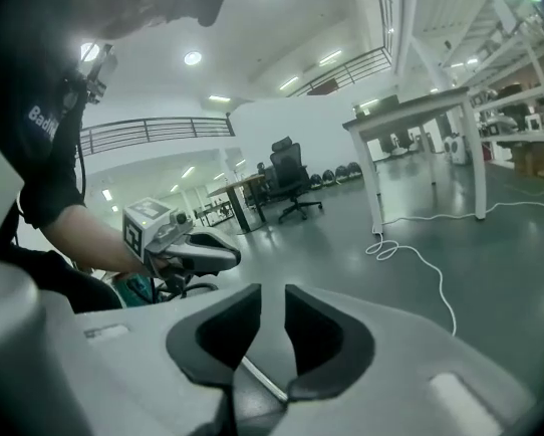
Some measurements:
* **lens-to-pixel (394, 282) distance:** 512 millimetres
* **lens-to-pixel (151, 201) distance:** 226 millimetres
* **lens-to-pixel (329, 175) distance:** 3600 millimetres
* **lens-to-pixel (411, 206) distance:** 1045 millimetres
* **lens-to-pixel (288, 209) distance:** 2138 millimetres
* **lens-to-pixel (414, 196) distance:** 1184 millimetres
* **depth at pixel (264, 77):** 4326 millimetres
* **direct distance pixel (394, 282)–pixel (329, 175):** 3504 millimetres
